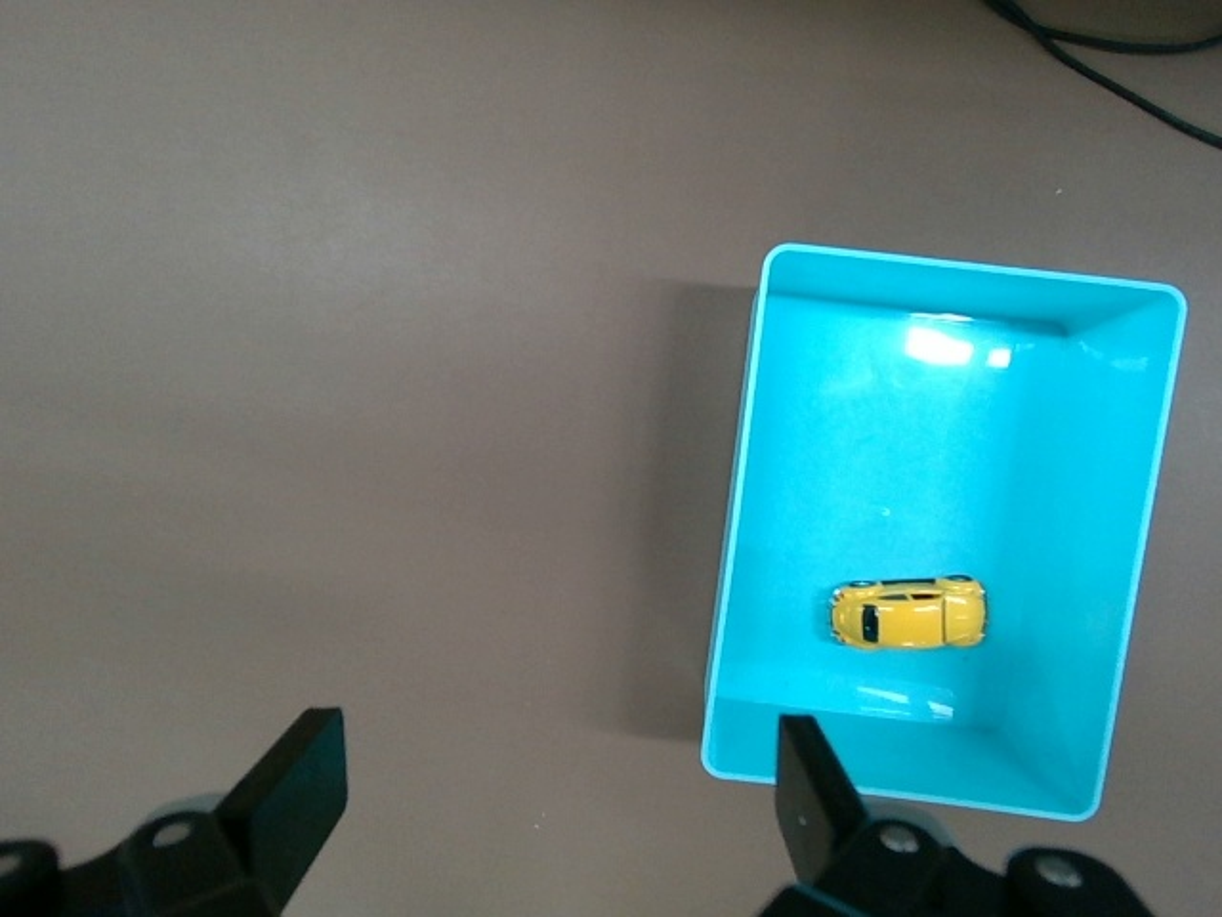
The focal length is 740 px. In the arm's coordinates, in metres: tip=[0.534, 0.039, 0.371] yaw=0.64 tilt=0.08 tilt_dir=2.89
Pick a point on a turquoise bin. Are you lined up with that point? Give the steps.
Turquoise bin: pixel (951, 415)
Going straight down, the gripper lands at: (622, 519)
Offset right in the image ≈ 0.229 m
Offset up in the image ≈ 0.071 m
Image right, in the arm's axes = (cos(yaw), sin(yaw)) = (cos(0.64), sin(0.64)) = (0.802, 0.597)
Image up, in the arm's axes = (-sin(yaw), cos(yaw)) = (-0.597, 0.802)
Move = offset right * image right + offset up * image up = 0.229 * (0.802, 0.597) + 0.071 * (-0.597, 0.802) = (0.141, 0.194) m
New position = tip + move = (0.534, 0.039) + (0.141, 0.194) = (0.675, 0.233) m
Distance to move = sqrt(0.141^2 + 0.194^2) = 0.240 m
Lined up (within 0.02 m)? 0.240 >= 0.02, so no
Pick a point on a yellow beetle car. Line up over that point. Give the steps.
Yellow beetle car: pixel (875, 612)
Going straight down, the gripper lands at: (622, 519)
Offset right in the image ≈ 0.170 m
Offset up in the image ≈ -0.059 m
Image right, in the arm's axes = (cos(yaw), sin(yaw)) = (cos(0.64), sin(0.64)) = (0.802, 0.597)
Image up, in the arm's axes = (-sin(yaw), cos(yaw)) = (-0.597, 0.802)
Move = offset right * image right + offset up * image up = 0.170 * (0.802, 0.597) + (-0.059) * (-0.597, 0.802) = (0.172, 0.054) m
New position = tip + move = (0.534, 0.039) + (0.172, 0.054) = (0.706, 0.093) m
Distance to move = sqrt(0.172^2 + 0.054^2) = 0.180 m
Lined up to begin with (within 0.02 m)? 0.180 >= 0.02, so no
